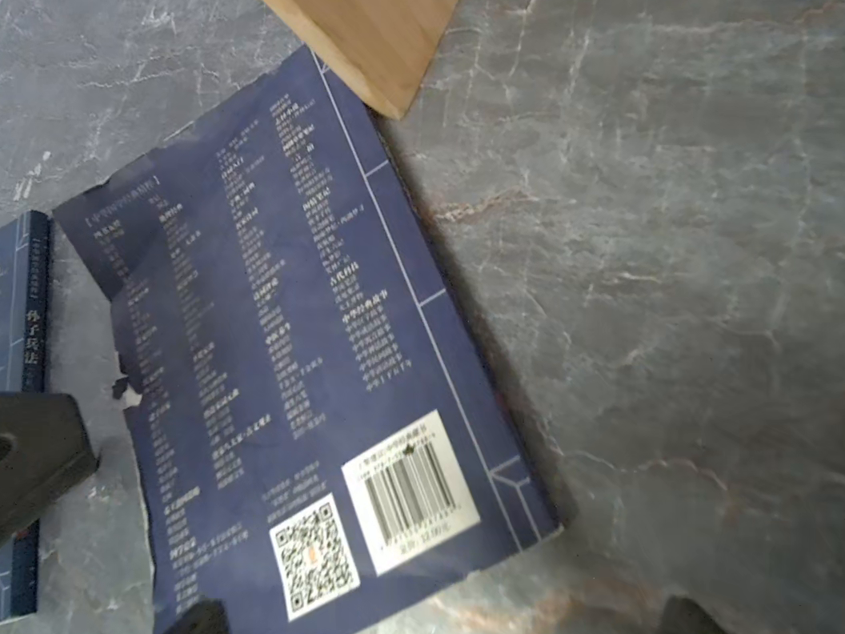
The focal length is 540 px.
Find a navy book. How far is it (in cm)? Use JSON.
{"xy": [333, 467], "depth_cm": 15.8}
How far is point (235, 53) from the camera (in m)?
0.243
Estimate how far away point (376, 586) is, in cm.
14.5
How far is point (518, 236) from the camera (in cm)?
15.9
